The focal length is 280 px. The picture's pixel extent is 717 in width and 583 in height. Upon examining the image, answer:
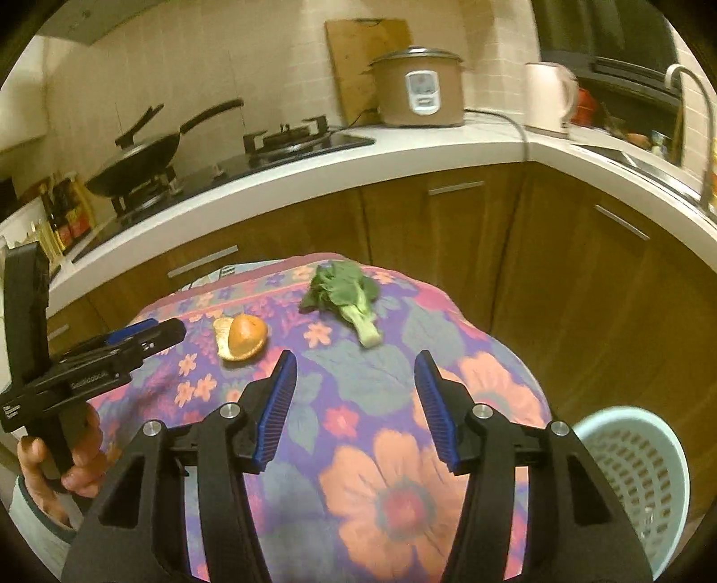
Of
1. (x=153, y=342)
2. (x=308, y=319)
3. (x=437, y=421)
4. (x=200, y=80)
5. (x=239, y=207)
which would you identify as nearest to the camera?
(x=437, y=421)

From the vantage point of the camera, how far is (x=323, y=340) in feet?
0.88

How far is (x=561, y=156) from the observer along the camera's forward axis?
1.399 feet

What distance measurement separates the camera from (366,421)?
0.642 ft

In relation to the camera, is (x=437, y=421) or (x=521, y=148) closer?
(x=437, y=421)

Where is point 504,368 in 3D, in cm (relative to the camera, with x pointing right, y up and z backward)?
(12.6, -6.6, -20.7)

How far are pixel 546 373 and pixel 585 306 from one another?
296 millimetres

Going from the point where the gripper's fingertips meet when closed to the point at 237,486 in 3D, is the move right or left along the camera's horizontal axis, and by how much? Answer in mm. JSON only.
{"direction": "left", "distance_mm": 30}

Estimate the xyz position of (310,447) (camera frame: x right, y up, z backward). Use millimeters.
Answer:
(-36, -119, -185)

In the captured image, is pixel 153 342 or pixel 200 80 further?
pixel 200 80

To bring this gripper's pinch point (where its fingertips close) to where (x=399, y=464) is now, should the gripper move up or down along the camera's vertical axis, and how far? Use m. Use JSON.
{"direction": "down", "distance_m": 0.084}

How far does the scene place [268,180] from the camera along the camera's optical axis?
38.7 cm

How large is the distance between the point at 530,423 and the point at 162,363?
0.39m

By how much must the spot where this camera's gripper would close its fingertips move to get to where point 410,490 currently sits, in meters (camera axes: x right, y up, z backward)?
(0.034, -0.097, -0.019)

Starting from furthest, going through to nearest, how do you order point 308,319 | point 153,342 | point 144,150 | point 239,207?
1. point 144,150
2. point 239,207
3. point 308,319
4. point 153,342

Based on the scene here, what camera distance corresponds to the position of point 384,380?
0.22 metres

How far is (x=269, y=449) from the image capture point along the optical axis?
7.1 centimetres

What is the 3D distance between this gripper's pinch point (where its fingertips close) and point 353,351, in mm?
122

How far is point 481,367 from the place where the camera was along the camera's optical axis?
21.0cm

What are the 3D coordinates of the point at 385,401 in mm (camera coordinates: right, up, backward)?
(22, -86, -206)

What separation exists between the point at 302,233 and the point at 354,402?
0.33 meters

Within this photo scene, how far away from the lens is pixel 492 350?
225mm

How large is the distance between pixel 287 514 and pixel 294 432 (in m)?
0.07

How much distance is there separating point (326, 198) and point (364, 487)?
416 millimetres

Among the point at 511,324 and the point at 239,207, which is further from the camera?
the point at 511,324

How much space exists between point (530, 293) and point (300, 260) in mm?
670

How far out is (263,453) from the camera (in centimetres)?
6.5
